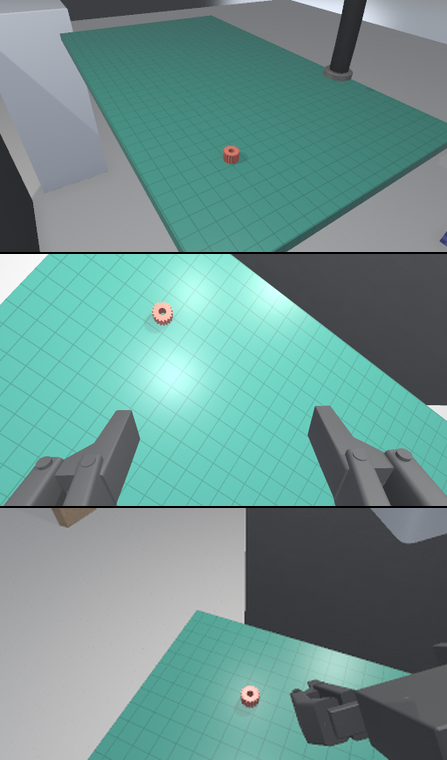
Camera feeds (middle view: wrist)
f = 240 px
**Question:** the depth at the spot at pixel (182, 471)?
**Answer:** approx. 39.7 centimetres

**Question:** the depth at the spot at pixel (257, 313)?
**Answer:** approx. 44.9 centimetres

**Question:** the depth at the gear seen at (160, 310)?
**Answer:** approx. 40.4 centimetres

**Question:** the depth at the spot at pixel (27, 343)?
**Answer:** approx. 37.3 centimetres

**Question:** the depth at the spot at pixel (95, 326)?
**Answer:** approx. 39.4 centimetres

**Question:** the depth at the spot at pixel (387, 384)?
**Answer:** approx. 48.7 centimetres

